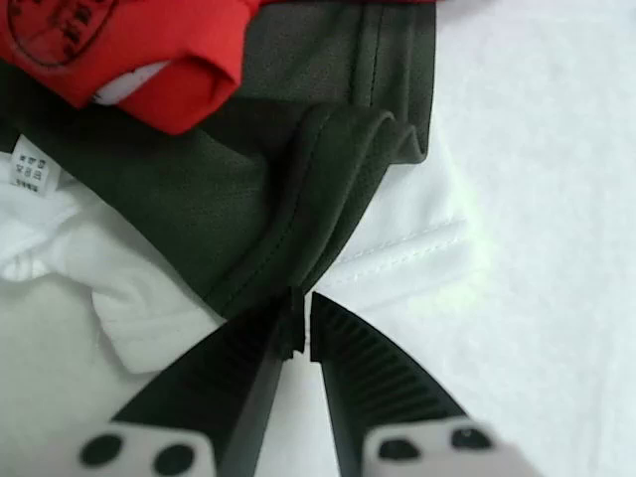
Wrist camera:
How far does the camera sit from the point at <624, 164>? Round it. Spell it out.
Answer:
six inches
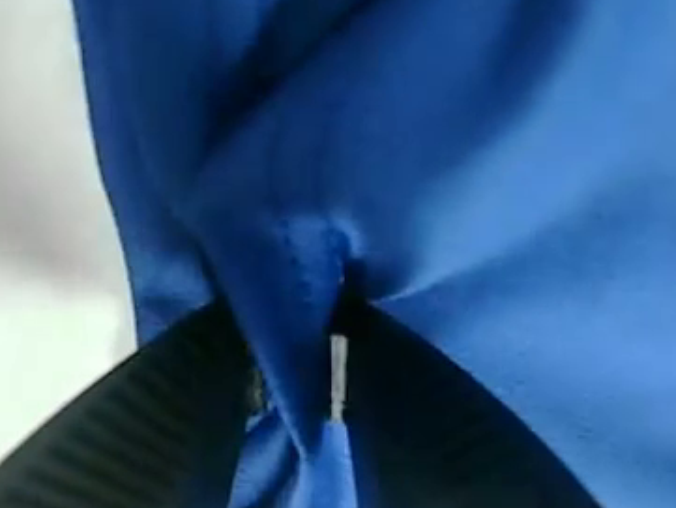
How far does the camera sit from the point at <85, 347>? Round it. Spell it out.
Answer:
five inches
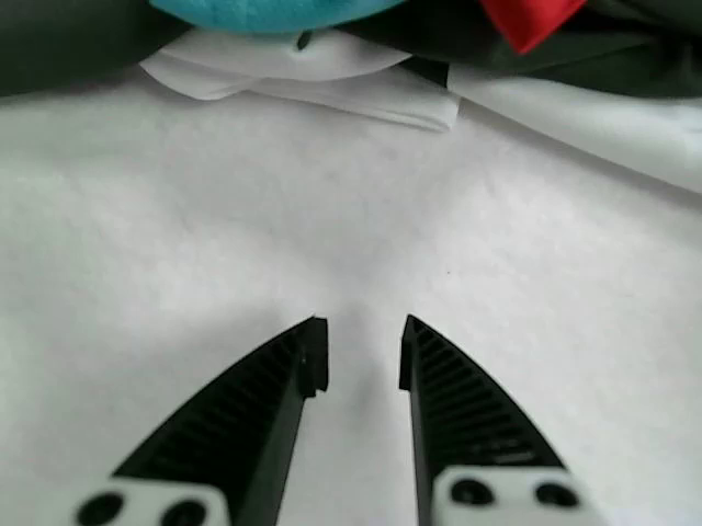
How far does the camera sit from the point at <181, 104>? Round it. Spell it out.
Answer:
seven inches
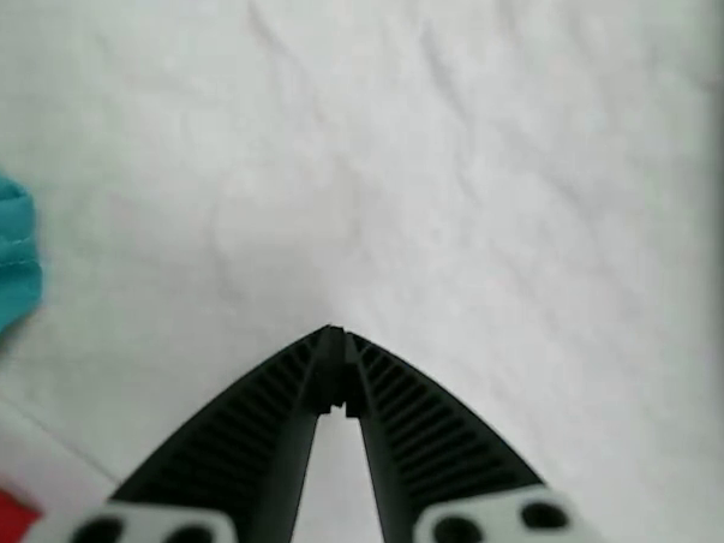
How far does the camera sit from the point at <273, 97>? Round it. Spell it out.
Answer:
five inches
